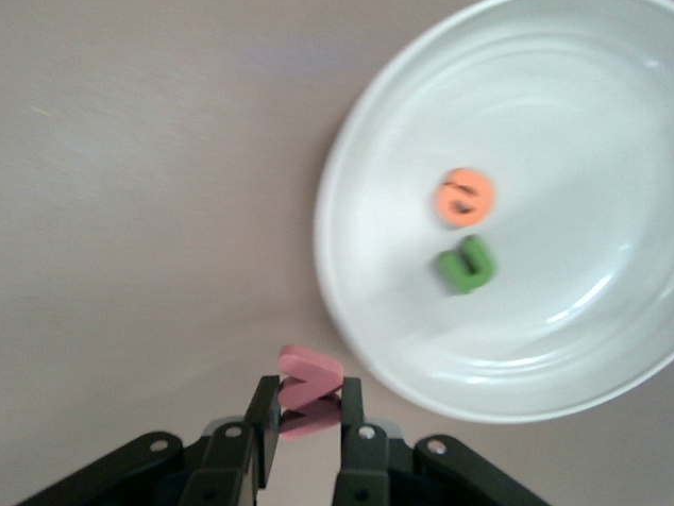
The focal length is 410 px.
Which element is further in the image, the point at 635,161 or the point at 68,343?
the point at 68,343

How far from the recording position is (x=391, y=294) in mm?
209

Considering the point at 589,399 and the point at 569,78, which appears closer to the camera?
the point at 569,78

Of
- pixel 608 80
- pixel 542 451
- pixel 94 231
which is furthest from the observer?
pixel 542 451

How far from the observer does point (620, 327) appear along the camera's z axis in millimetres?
215

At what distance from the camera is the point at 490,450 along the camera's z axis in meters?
0.246

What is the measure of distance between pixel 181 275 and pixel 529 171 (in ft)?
0.592

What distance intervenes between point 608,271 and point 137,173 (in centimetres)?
24.2

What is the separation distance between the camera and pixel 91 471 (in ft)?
0.331

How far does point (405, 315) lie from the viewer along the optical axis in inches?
8.35

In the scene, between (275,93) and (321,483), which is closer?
(275,93)

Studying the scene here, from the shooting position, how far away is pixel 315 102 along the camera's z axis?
18.9cm

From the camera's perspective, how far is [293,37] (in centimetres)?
18.1

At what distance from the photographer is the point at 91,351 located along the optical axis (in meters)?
0.223

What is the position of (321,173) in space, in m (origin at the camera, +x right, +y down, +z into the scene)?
(-0.007, -0.038, 0.198)

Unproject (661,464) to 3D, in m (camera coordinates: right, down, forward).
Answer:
(0.200, 0.130, 0.250)

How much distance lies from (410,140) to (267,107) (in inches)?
2.66

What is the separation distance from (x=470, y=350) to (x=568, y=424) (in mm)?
85

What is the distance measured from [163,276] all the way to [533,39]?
0.204 m

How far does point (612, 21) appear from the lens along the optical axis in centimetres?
16.4

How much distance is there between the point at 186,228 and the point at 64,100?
0.078m

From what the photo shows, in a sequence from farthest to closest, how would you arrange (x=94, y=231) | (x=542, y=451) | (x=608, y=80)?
1. (x=542, y=451)
2. (x=94, y=231)
3. (x=608, y=80)

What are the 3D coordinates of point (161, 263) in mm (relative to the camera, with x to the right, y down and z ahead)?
(-90, 5, 210)
